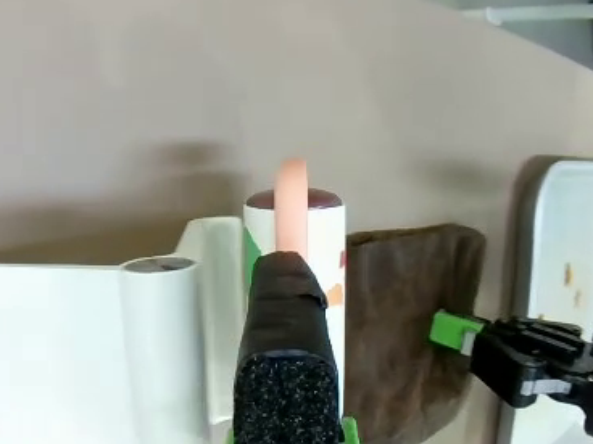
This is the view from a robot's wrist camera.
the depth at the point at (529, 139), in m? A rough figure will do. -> 0.49
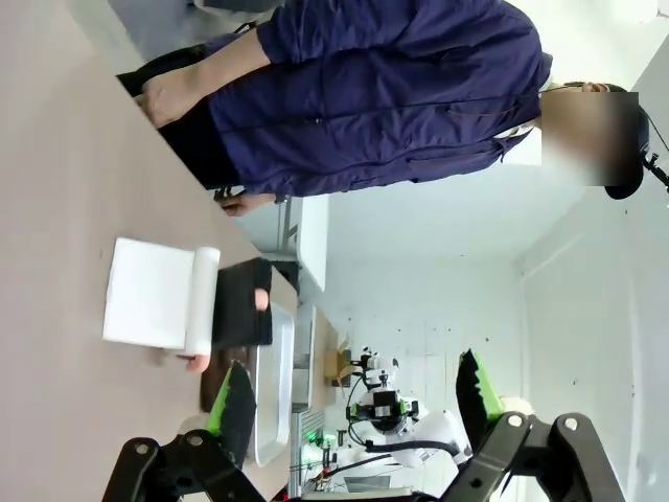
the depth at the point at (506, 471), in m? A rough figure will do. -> 0.08
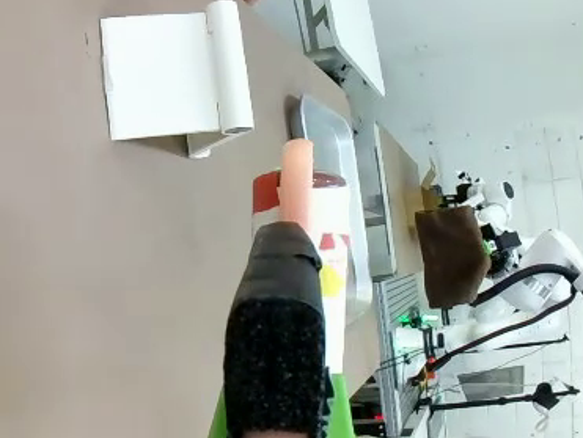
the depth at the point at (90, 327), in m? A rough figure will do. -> 0.36
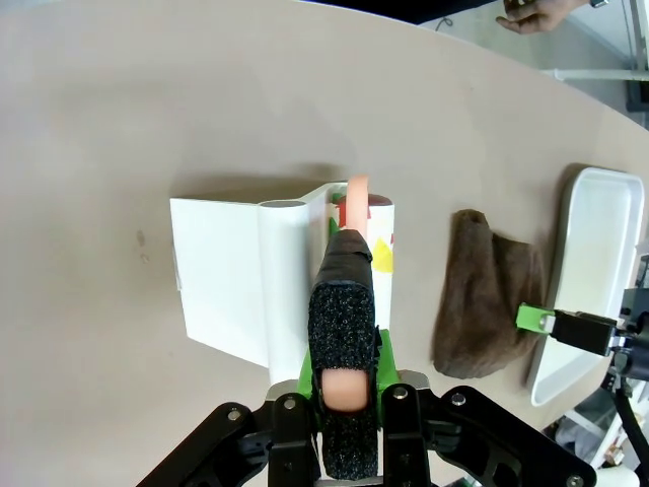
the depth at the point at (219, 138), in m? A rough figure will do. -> 0.23
